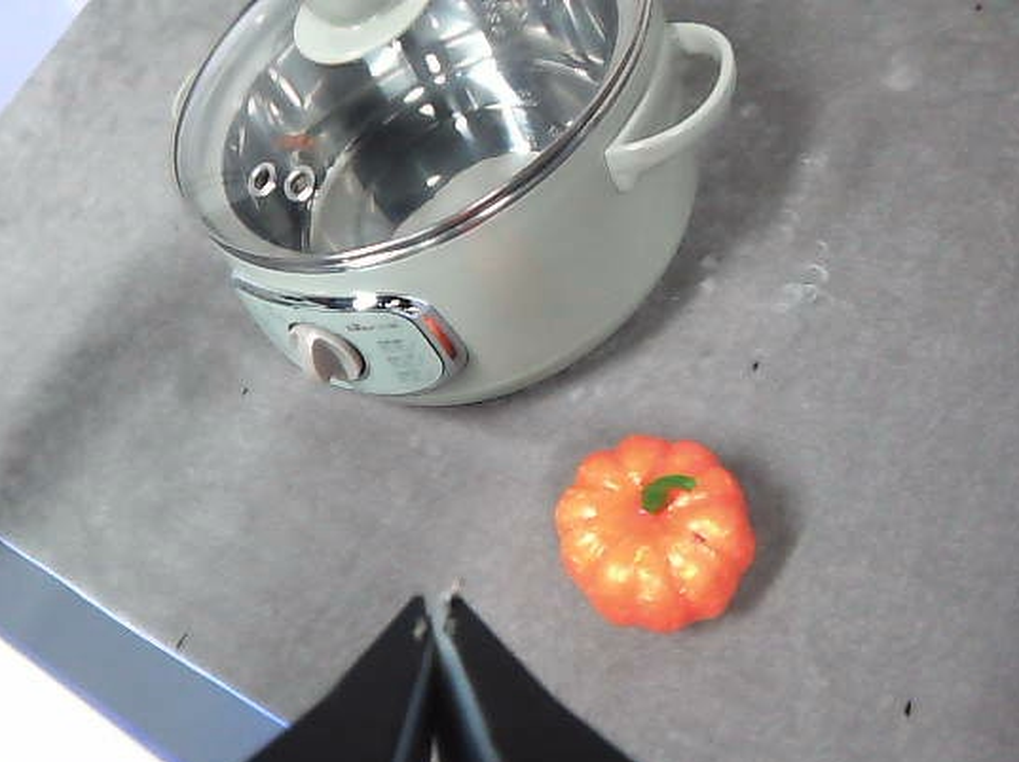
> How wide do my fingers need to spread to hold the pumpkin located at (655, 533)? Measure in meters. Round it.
Maybe 0.08 m.
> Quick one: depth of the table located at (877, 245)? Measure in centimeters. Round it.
About 42 cm.
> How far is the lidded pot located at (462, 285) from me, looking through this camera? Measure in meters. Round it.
0.36 m, roughly.
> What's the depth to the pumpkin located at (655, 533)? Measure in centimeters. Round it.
That's 34 cm.
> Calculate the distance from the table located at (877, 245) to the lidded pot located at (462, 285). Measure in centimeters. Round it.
Around 21 cm, point to point.
